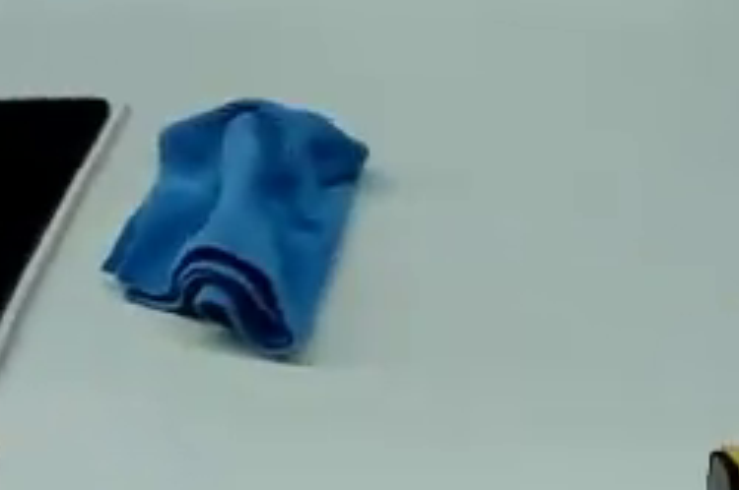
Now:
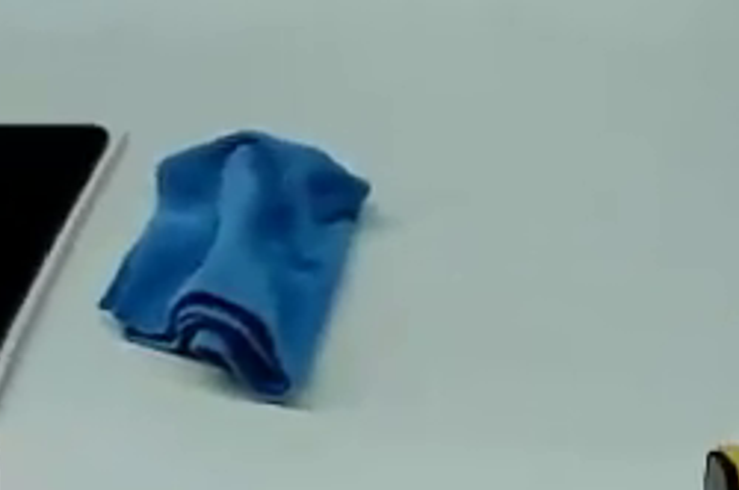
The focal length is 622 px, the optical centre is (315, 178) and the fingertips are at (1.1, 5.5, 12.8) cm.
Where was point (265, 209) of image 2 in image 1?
[267, 172]
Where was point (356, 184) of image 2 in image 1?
[355, 148]
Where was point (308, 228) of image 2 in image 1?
[310, 190]
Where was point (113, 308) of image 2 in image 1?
[116, 270]
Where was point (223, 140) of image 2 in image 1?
[224, 108]
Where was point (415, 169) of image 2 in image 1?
[413, 135]
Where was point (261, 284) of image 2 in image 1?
[265, 243]
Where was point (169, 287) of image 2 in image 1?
[173, 248]
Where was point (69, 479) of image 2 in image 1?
[73, 443]
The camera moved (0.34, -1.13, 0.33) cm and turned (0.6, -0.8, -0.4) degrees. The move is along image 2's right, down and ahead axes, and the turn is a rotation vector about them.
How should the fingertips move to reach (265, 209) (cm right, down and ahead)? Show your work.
Match in image 1: (267, 172)
Lens distortion: small
With the camera's turn undone = (267, 172) rotated by (-0.6, 0.8, 0.4) degrees = (276, 178)
Shift in y = 178 - 209 = -31 px
Pixels from centre = 178 - 178 = 0 px
Depth = (focal length * move down - pixels from centre * move ahead) / shift = (622 * (-1.13) - 0 * 0.33) / (-31) = (-702.86 - 0) / (-31) = -702.86 / (-31) = 22.7 cm
Right of the camera = (x - centre x) * depth / focal length = (265 - 315) * 22.7 / 622 = -1.8 cm
Down from the camera = (y - centre y) * depth / focal length = (209 - 178) * 22.7 / 622 = 1.1 cm
From the fingertips = (right, down, depth) - fingertips = (-1.8, 1.1, 22.7) - (1.1, 5.5, 12.8) = (-2.9, -4.4, 9.9) cm
Between the fingers? no
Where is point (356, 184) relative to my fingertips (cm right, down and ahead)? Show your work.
Match in image 1: (355, 148)
Lens distortion: small
With the camera's turn undone = (355, 148) rotated by (-0.6, 0.8, 0.4) degrees = (364, 155)
Shift in y = 155 - 184 = -29 px
Pixels from centre = 155 - 178 = -23 px
Depth = (focal length * move down - pixels from centre * move ahead) / shift = (622 * (-1.13) - (-23) * 0.33) / (-29) = (-702.86 - (-7.59)) / (-29) = -695.27 / (-29) = 24.0 cm
Right of the camera = (x - centre x) * depth / focal length = (356 - 315) * 24.0 / 622 = 1.6 cm
Down from the camera = (y - centre y) * depth / focal length = (184 - 178) * 24.0 / 622 = 0.2 cm
From the fingertips = (right, down, depth) - fingertips = (1.6, 0.2, 24.0) - (1.1, 5.5, 12.8) = (0.5, -5.3, 11.2) cm
Between the fingers? no
